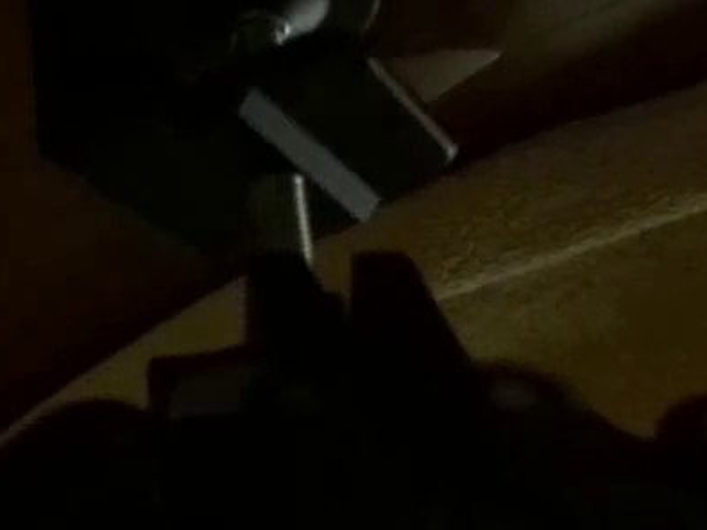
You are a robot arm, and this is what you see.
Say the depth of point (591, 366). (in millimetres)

Its depth is about 465 millimetres.

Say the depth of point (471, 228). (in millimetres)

Its depth is about 364 millimetres.

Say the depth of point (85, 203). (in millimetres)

Its depth is about 338 millimetres.

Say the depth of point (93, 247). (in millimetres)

Its depth is about 360 millimetres.

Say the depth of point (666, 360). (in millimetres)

Its depth is about 457 millimetres.

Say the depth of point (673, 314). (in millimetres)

Its depth is about 433 millimetres.

